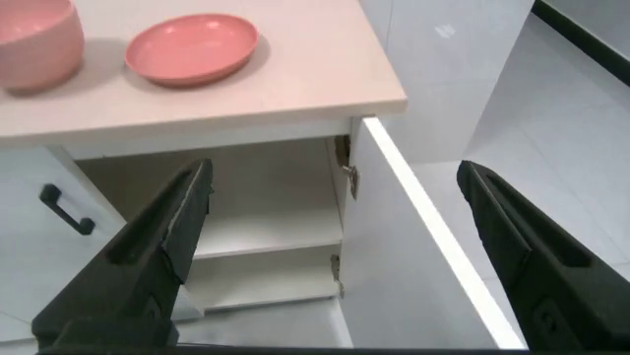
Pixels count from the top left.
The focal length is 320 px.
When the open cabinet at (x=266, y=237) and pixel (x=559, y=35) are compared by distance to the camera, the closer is the open cabinet at (x=266, y=237).
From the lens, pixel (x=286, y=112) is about 14 inches away.
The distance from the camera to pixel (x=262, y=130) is 15 inches.
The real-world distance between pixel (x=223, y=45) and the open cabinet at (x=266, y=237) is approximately 15 inches.
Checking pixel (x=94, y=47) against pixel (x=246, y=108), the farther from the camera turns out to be pixel (x=94, y=47).
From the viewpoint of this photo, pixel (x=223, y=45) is 17 inches away.
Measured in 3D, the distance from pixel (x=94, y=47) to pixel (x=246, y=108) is 11 inches.
